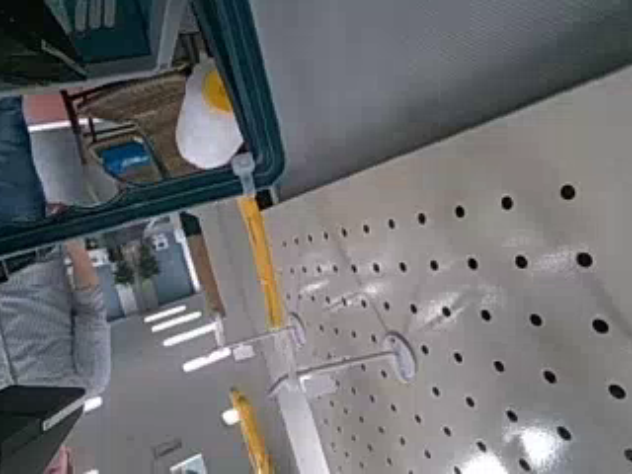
(1) need distance point (496,232) to point (206,257)
A. 298 mm B. 457 mm
Solution: A
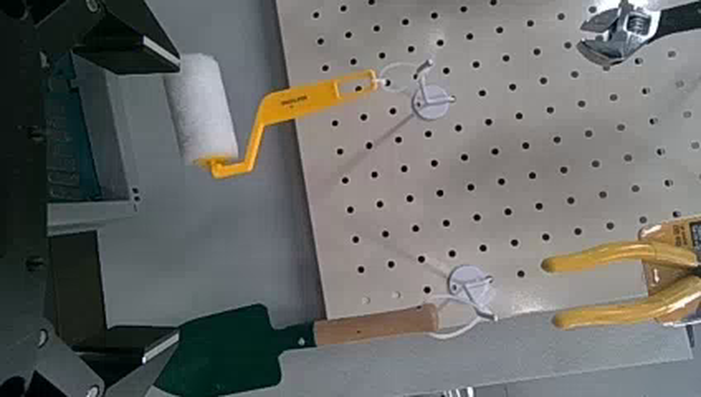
(2) need distance point (438,295) to point (230,25)
A. 372 mm B. 232 mm C. 145 mm
Solution: A
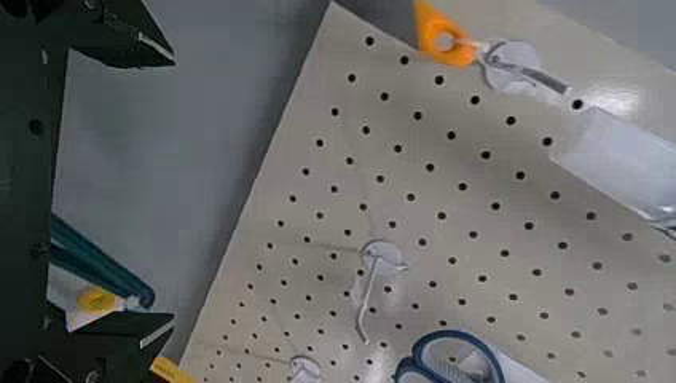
(3) need distance point (196,192) to point (633,254)
A. 238 mm B. 654 mm C. 394 mm
Solution: C
